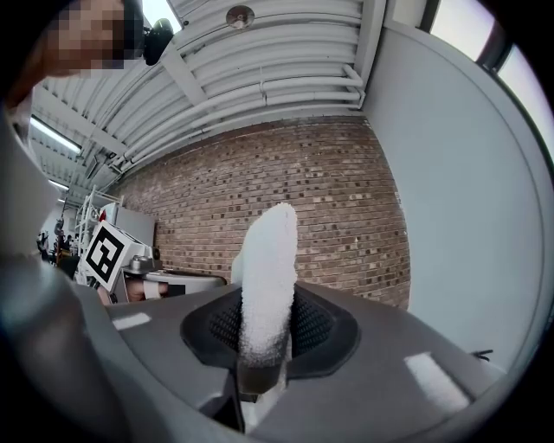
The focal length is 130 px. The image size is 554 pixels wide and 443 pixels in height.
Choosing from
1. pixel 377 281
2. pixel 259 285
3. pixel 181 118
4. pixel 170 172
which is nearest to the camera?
pixel 259 285

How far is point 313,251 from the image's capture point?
0.987 metres

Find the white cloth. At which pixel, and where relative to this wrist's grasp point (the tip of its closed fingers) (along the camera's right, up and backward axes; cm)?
[266, 278], offset (0.1, 1.7, 3.2)

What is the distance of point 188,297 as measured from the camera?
61mm

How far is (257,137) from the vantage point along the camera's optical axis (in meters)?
1.296

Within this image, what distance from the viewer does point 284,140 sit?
123.0 cm

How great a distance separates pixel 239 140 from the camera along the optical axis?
1.329 meters

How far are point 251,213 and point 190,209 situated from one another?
706 mm

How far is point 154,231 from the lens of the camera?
51.16 inches

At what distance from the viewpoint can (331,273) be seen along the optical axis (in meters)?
0.929

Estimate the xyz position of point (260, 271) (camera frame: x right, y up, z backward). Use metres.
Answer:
(-0.009, -0.033, -0.077)

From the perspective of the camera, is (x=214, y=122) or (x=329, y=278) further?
(x=214, y=122)

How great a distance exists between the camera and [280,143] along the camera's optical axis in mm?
1230

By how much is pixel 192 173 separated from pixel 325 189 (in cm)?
146.1

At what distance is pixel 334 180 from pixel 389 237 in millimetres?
694

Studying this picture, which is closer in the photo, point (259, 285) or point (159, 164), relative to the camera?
point (259, 285)

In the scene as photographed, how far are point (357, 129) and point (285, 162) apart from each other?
917 millimetres

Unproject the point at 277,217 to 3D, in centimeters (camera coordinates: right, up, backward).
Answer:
(0.1, 0.0, -9.2)
